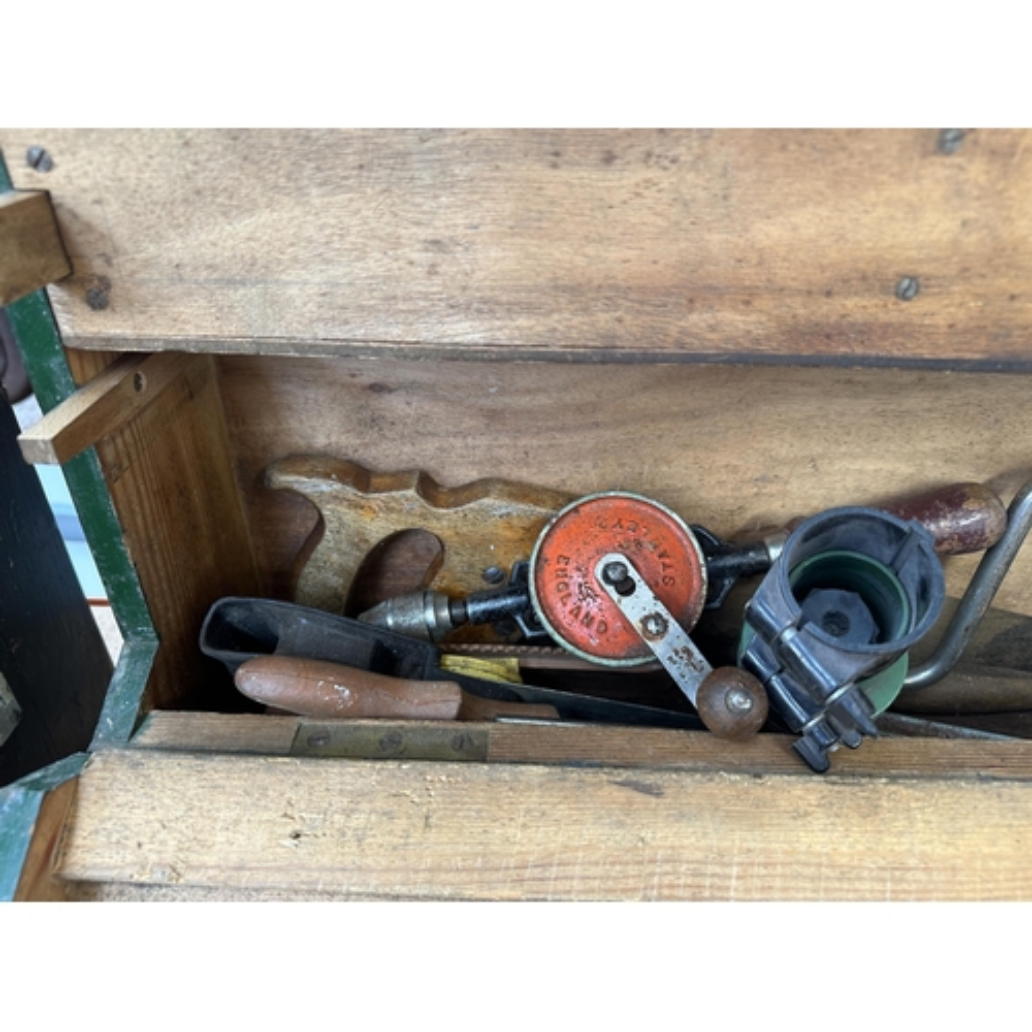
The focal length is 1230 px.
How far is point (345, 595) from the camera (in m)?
0.79
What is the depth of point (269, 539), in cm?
80.8
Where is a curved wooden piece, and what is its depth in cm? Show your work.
Pixel: (405, 508)
Edges: (267, 484), (570, 500)
Span in pixels = sqrt((570 - 267)^2 + (500 - 484)^2) = 303 px
Physical span: about 18.6 cm
Depth = focal length * physical span / span in pixels = 1230 * 18.6 / 303 = 75.5 cm
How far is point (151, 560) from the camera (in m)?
0.69
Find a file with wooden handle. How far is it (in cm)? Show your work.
Pixel: (370, 694)
Edges: (234, 678), (556, 715)
Span in pixels = sqrt((556 - 234)^2 + (715 - 678)^2) = 324 px
Physical span: about 17.9 cm
Depth = focal length * physical span / span in pixels = 1230 * 17.9 / 324 = 68.0 cm
